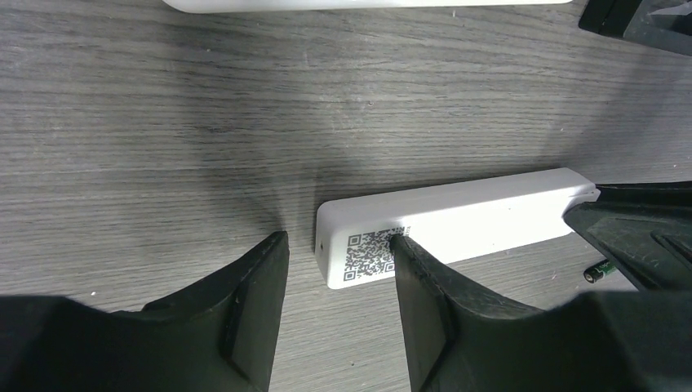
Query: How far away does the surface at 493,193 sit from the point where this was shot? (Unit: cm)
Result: about 16.6 centimetres
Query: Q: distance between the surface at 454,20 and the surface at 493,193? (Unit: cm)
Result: about 7.9 centimetres
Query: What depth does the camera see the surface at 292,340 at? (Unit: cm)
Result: about 19.9 centimetres
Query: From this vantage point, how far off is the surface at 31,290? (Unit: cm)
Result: about 12.5 centimetres
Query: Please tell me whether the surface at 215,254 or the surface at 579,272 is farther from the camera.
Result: the surface at 579,272
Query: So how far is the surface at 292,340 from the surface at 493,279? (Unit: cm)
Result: about 14.1 centimetres
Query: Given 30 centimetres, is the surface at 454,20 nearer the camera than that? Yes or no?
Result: yes
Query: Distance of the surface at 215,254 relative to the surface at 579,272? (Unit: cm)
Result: about 29.0 centimetres
